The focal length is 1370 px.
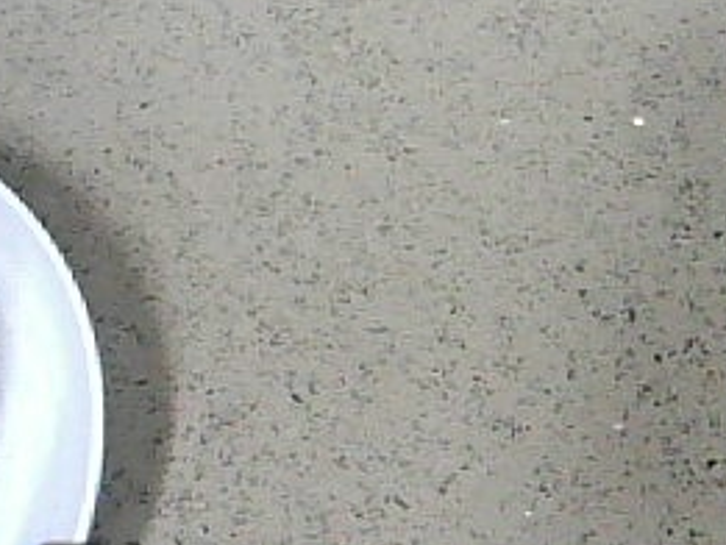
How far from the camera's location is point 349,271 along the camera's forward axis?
1.315 ft

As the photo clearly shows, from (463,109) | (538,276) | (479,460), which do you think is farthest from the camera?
(463,109)

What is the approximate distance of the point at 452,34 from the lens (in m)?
0.44

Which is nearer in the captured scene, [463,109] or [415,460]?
[415,460]

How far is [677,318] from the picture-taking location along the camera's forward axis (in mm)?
383

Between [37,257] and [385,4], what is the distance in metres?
0.14

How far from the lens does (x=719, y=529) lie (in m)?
0.35

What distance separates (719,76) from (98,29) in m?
0.20

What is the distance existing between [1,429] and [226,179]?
99 mm

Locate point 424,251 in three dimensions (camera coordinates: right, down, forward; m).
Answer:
(0.018, -0.006, 0.402)

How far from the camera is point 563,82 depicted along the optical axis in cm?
42.6

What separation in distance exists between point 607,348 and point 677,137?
0.249 feet

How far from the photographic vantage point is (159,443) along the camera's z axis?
1.248 feet

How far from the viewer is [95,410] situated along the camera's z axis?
1.164ft

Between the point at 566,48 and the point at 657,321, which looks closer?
the point at 657,321

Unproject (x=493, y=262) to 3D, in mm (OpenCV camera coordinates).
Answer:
(38, -3, 398)

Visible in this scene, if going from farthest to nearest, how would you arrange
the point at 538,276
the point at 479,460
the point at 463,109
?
1. the point at 463,109
2. the point at 538,276
3. the point at 479,460

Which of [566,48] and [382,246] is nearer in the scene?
[382,246]

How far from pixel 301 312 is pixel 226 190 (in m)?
0.05

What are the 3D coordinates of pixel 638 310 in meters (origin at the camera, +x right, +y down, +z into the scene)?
(0.078, 0.011, 0.386)

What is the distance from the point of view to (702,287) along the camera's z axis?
15.25 inches

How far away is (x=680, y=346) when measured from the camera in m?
0.38

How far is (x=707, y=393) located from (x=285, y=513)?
11.9 cm
